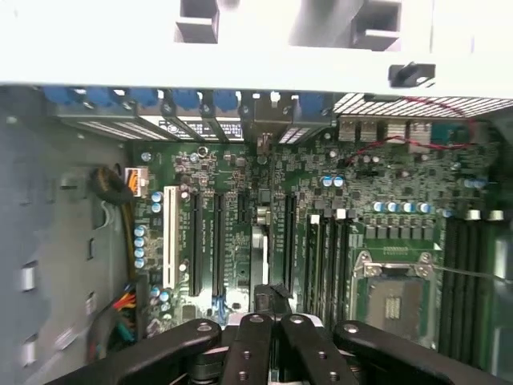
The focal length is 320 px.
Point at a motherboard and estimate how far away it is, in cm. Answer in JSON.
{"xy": [341, 224], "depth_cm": 27.4}
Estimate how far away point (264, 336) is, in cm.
9.6
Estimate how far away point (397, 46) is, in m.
0.286
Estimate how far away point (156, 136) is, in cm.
24.2
